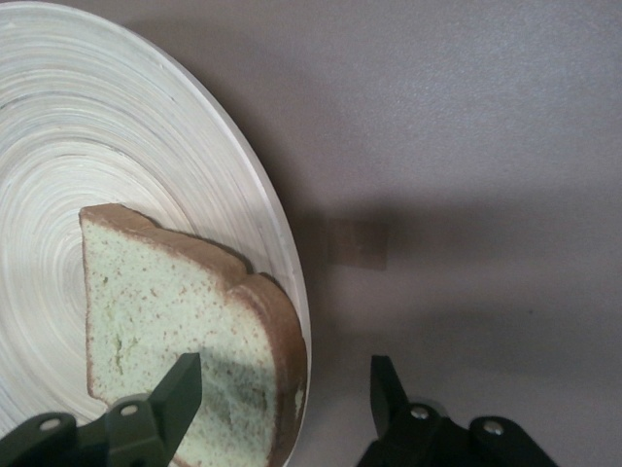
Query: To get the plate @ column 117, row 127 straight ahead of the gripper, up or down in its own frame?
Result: up
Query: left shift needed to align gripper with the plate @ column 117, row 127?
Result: yes
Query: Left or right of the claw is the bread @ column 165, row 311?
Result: left
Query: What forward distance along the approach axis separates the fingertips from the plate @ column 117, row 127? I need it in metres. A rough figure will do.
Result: 0.04
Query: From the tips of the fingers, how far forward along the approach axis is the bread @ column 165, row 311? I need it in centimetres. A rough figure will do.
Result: 1
